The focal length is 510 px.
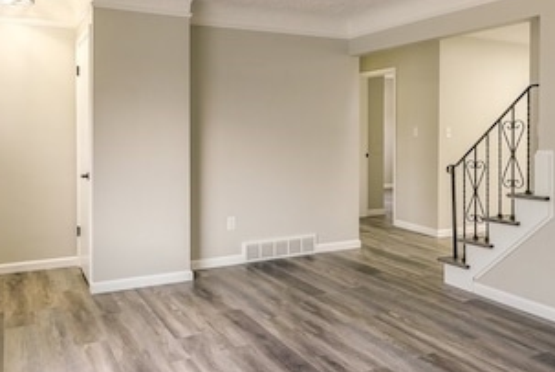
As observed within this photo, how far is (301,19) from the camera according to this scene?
5026mm

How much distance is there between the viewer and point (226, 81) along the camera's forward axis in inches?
191

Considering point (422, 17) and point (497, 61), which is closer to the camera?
point (422, 17)

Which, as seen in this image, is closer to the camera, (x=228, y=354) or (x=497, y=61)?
(x=228, y=354)

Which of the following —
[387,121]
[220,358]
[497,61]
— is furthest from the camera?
[387,121]

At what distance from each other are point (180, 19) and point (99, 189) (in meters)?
1.57

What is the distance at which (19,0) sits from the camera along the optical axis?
4043 millimetres

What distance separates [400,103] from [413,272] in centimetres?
265

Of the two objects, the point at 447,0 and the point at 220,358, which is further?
the point at 447,0

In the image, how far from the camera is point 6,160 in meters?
4.69

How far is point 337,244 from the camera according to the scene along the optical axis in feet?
18.2

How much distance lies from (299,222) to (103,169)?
2080 mm

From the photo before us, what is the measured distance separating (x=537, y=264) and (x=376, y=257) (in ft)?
6.22

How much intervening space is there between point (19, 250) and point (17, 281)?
36cm

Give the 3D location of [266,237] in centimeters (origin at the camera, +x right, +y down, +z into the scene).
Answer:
(-10, 49, 521)

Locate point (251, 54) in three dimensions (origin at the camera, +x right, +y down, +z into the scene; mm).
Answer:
(-247, -1315, 4934)

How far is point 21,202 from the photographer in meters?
4.79

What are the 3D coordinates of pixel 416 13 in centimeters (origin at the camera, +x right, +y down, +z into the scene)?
(125, -155, 437)

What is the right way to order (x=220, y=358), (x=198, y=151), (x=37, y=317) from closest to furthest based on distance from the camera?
(x=220, y=358) → (x=37, y=317) → (x=198, y=151)

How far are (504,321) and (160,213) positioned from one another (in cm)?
278

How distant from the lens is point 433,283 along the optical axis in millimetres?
4380

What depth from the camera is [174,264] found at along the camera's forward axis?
4.50m

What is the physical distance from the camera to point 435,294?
4.10 metres
